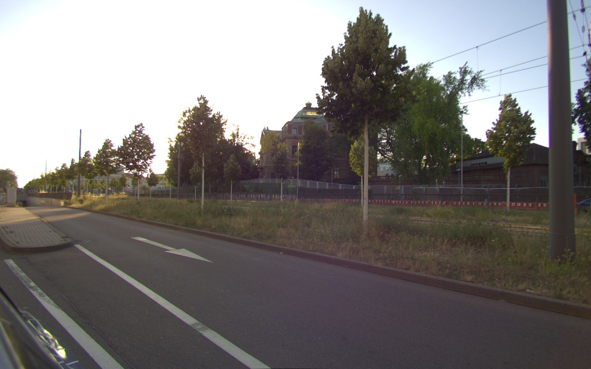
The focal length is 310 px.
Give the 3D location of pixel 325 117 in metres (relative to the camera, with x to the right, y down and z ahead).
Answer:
(0.94, -1.76, 8.38)

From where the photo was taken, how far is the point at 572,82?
5265mm

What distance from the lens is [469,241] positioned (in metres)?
7.45

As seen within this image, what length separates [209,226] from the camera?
37.2 feet

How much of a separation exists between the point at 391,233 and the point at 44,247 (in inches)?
341

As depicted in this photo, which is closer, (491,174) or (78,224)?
(78,224)

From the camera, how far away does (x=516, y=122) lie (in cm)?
1694

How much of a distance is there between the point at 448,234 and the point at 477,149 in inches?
2878

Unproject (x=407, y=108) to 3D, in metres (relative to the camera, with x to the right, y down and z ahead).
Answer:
(2.94, -1.85, 7.74)

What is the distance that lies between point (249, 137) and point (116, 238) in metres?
62.2

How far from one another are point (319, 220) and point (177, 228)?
17.2 ft

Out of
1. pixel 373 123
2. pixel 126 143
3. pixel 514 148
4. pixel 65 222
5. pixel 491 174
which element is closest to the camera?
pixel 373 123

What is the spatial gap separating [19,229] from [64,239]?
4246mm

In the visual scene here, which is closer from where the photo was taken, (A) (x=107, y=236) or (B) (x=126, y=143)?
(A) (x=107, y=236)

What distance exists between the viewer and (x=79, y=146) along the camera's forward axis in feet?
138

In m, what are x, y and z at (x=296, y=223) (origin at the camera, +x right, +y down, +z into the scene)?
(0.20, 1.30, 10.30)

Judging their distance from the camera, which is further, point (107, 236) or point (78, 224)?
point (78, 224)

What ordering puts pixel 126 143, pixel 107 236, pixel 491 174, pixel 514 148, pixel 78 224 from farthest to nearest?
pixel 491 174 → pixel 126 143 → pixel 514 148 → pixel 78 224 → pixel 107 236

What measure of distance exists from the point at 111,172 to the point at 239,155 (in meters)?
36.6

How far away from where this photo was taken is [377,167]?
24485 millimetres

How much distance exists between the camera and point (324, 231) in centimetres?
845

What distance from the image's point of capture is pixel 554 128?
5.38 m

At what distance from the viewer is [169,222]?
13.5 m
